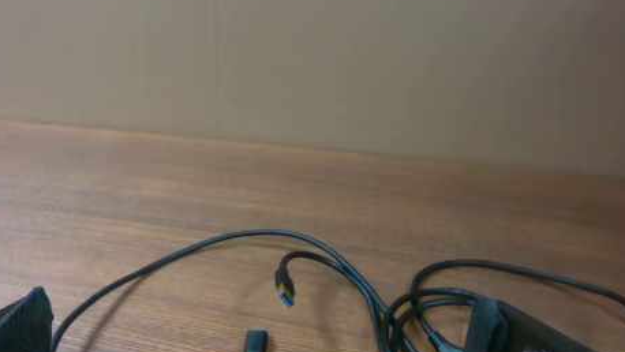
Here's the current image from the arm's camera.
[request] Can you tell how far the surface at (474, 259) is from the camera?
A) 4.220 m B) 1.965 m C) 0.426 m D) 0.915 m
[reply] C
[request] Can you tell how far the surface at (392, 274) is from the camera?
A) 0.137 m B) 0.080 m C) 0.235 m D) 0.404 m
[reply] D
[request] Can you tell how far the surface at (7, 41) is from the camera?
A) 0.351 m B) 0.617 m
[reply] B
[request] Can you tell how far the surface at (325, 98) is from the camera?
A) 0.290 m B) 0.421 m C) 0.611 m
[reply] C
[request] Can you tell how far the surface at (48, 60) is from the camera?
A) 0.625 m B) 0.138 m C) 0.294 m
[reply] A
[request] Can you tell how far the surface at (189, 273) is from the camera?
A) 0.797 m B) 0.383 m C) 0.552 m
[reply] B
